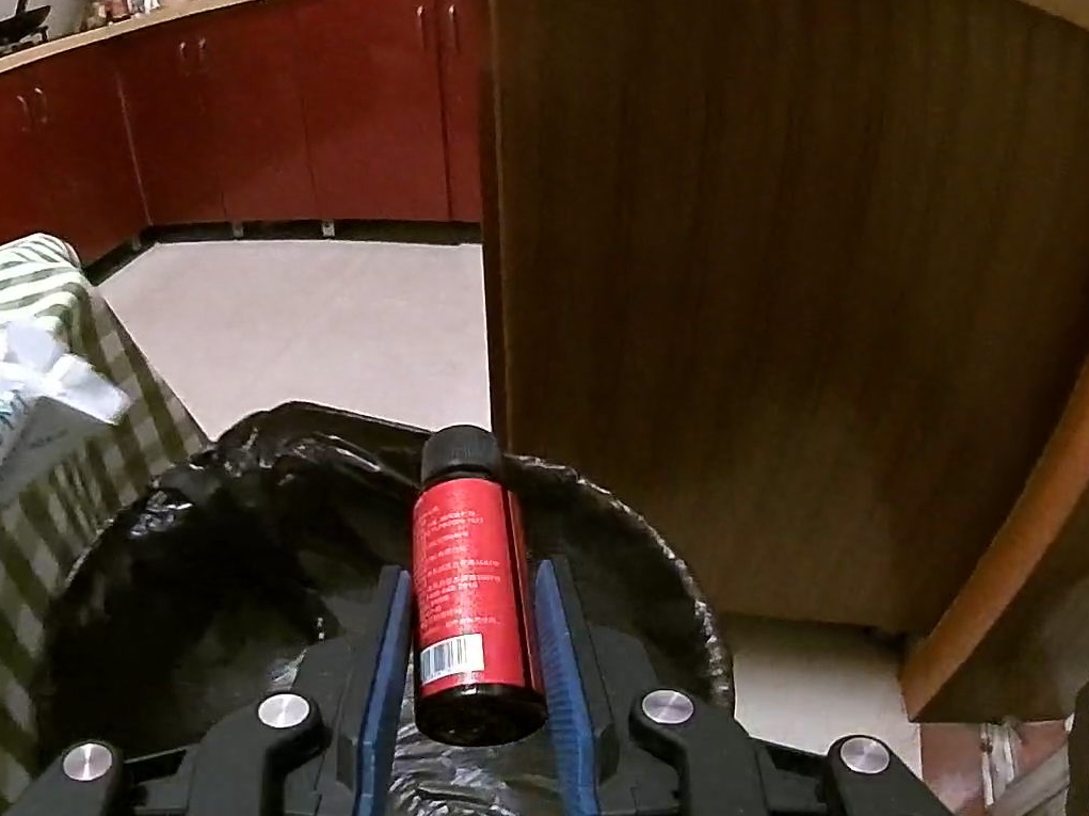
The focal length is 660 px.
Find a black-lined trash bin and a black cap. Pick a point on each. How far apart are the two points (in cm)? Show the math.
Black-lined trash bin: pixel (251, 560), depth: about 25.6 cm
Black cap: pixel (460, 453), depth: about 14.1 cm
Gap across the image: about 10.2 cm
Depth gap = 25.6 - 14.1 = 11.5 cm
Total distance = sqrt(gap across the image^2 + depth gap^2) = sqrt(10.2^2 + 11.5^2) = 15.4 cm
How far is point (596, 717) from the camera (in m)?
0.078
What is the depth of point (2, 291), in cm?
28.2
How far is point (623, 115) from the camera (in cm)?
41.3
